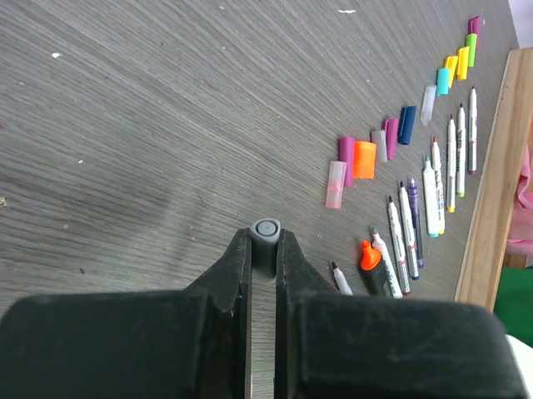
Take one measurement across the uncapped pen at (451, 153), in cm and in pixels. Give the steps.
True size ≈ 13.3 cm
Edges: (451, 115), (451, 212)
Apparent size = 212 − 115 = 97 px
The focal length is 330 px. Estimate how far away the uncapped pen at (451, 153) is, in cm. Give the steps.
Distance = focal length × true size / apparent size = 330 × 13.3 / 97 = 45.2 cm
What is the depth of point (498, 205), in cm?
52.7
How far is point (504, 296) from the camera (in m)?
0.53
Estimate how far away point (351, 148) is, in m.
0.27
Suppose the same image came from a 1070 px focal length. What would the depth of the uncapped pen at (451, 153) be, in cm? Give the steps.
Distance = focal length × true size / apparent size = 1070 × 13.3 / 97 = 146.7 cm
